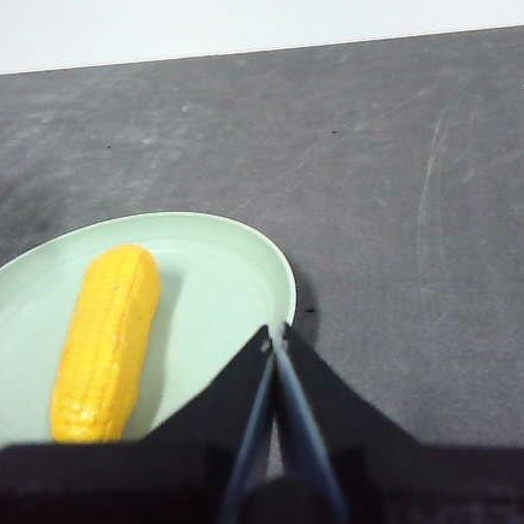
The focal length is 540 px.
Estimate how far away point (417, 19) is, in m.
0.713
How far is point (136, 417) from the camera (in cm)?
26.0
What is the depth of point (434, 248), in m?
0.344
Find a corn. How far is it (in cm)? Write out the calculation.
Pixel: (101, 361)
Opposite edges: (68, 336), (143, 353)
Size in the image = √((143 - 68)² + (353 - 336)²) = 77 px
Actual size ≈ 3.7 cm
Depth = focal length × actual size / size in the image = 540 × 3.7 / 77 = 25.9 cm
